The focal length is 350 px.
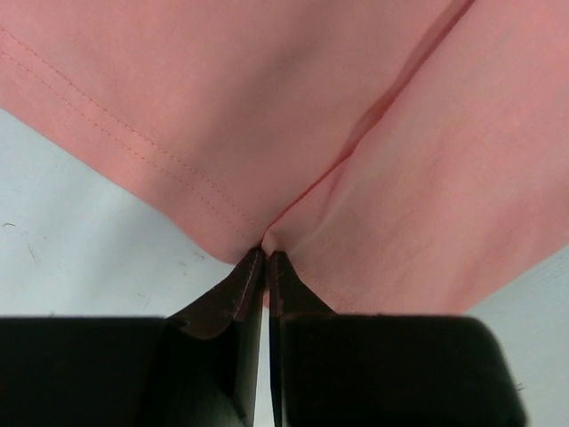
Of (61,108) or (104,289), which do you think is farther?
(104,289)

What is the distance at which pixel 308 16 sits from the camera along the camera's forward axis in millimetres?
110

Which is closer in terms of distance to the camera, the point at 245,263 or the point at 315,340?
the point at 315,340

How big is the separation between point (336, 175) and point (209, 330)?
87 millimetres

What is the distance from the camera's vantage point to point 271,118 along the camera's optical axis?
0.423ft

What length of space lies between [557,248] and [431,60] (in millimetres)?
95

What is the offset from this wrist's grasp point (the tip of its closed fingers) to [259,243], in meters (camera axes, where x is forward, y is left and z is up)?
(0.001, 0.004, 0.007)

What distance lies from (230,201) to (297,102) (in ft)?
0.155

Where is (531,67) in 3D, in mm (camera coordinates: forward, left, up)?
(119, -87, 53)

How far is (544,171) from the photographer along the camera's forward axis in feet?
0.432

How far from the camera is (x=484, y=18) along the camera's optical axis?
0.110m

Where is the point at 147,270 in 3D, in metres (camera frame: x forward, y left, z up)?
(0.160, 0.062, -0.024)

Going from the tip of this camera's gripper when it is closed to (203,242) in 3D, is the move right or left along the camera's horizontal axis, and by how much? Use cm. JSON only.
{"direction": "left", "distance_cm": 2.8}

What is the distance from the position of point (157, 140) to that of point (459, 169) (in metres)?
0.118

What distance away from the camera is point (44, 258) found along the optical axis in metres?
0.159

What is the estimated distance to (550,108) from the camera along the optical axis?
0.405ft

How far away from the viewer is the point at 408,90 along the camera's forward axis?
0.403 feet

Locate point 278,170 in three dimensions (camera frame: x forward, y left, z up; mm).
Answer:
(138, 1, 19)

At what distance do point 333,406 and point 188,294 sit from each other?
14.3 cm

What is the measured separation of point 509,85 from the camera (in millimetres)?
122

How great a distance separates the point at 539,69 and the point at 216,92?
0.113 metres

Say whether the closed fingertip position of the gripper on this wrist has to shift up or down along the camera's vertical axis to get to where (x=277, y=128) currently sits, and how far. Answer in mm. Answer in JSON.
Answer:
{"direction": "up", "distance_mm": 51}

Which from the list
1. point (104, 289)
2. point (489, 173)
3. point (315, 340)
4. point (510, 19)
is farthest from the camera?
point (104, 289)

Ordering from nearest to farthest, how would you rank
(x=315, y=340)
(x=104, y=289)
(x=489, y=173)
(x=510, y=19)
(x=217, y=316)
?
(x=315, y=340)
(x=217, y=316)
(x=510, y=19)
(x=489, y=173)
(x=104, y=289)

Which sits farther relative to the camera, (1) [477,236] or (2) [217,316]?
(1) [477,236]

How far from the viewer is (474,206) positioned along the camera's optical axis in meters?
0.140

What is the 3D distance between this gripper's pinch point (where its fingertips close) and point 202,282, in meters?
0.036
